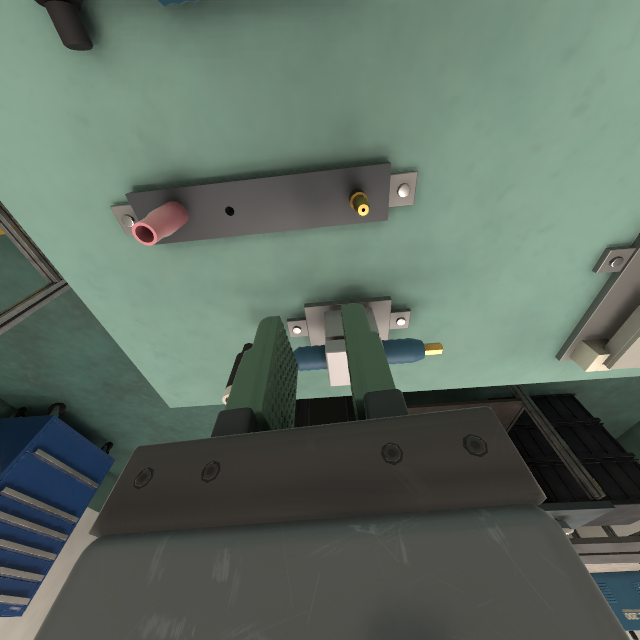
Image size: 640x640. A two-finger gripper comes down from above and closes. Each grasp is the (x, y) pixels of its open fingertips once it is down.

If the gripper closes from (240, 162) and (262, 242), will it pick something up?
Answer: Yes

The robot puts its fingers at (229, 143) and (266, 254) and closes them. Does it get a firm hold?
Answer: Yes

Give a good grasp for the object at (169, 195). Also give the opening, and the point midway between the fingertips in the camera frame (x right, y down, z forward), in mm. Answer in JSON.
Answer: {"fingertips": [[236, 160], [258, 244]], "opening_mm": 63, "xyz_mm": [-58, -92, 204]}

